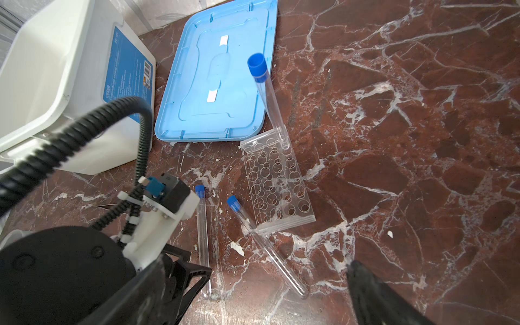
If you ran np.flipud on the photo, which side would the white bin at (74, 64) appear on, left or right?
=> left
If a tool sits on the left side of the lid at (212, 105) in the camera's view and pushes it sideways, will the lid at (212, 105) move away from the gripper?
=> no
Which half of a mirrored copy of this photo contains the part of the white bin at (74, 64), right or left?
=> right
